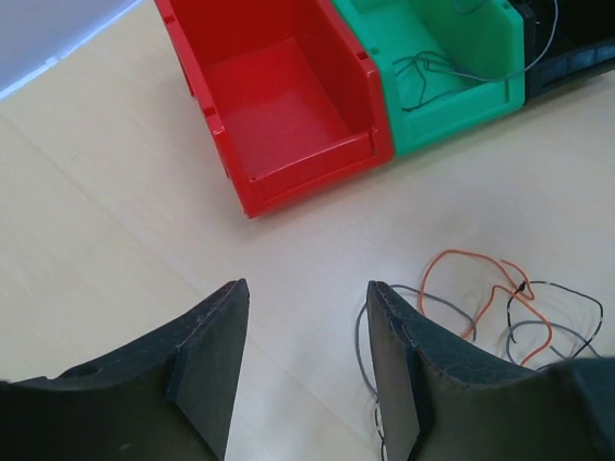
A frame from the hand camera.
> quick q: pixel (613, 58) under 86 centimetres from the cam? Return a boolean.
true
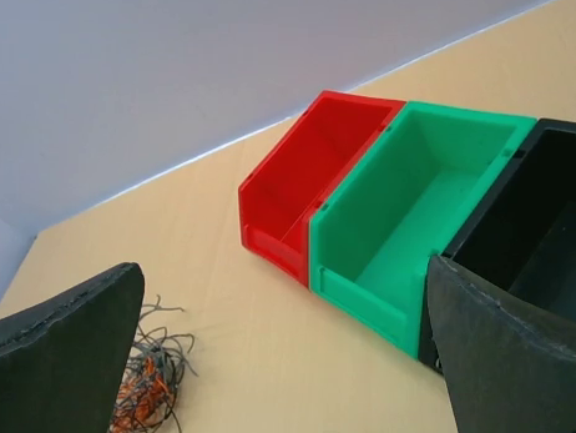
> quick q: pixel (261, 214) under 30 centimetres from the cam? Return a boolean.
false
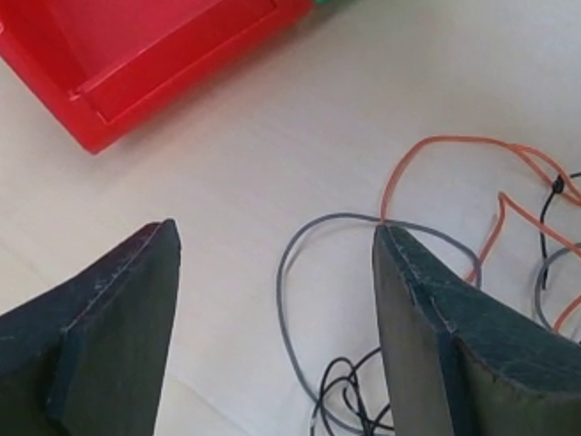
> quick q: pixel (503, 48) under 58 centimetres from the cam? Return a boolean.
true
